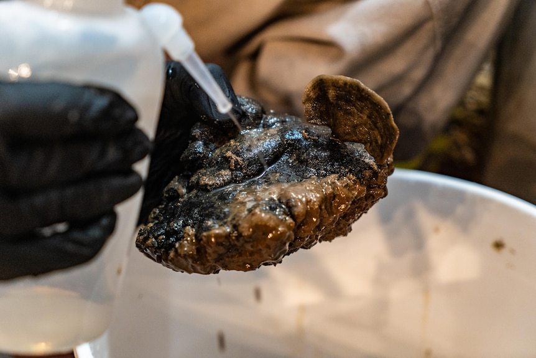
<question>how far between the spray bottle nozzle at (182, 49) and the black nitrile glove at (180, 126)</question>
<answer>9.5cm</answer>
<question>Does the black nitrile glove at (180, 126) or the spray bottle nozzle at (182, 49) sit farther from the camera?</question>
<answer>the black nitrile glove</answer>
